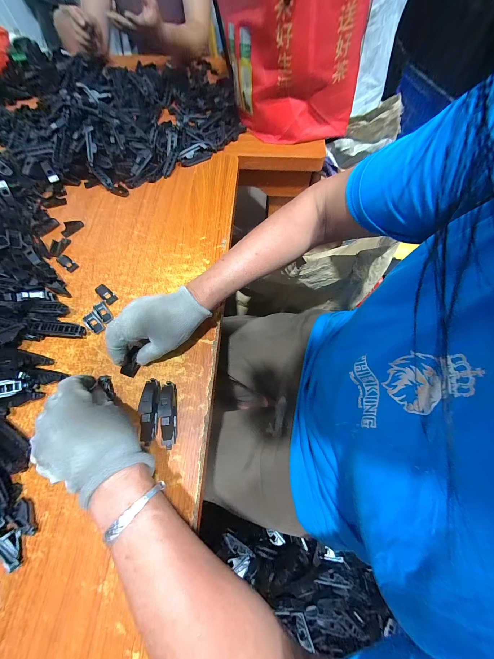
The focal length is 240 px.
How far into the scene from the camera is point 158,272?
1.349 ft

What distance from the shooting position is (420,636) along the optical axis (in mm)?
131

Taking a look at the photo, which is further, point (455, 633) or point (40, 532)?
point (40, 532)

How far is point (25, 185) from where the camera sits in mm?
465

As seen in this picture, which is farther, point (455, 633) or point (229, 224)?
point (229, 224)

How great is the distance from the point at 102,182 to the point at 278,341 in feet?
1.595

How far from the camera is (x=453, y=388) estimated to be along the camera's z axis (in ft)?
0.635

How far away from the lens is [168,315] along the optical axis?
295mm

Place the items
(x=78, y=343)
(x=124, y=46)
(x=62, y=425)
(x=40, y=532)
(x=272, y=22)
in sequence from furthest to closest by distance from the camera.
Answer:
(x=124, y=46)
(x=272, y=22)
(x=78, y=343)
(x=40, y=532)
(x=62, y=425)

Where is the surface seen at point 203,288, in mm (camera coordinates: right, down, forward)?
(-57, -54, 310)

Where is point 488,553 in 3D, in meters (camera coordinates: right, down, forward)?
(0.137, 0.127, 0.134)

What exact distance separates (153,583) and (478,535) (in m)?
0.226

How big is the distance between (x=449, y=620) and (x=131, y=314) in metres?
0.338

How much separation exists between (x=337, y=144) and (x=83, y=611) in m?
0.964

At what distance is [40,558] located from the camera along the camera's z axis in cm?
25.9

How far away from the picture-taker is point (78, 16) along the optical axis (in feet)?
1.853

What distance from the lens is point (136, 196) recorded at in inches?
19.16

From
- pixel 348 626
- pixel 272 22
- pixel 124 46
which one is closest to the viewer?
pixel 272 22

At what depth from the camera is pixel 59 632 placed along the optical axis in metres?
0.236

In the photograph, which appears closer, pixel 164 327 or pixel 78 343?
pixel 164 327

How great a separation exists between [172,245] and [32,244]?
244mm

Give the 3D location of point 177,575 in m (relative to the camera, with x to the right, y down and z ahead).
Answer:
(-0.053, 0.190, 0.183)

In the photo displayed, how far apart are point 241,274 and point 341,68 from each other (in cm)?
49.7
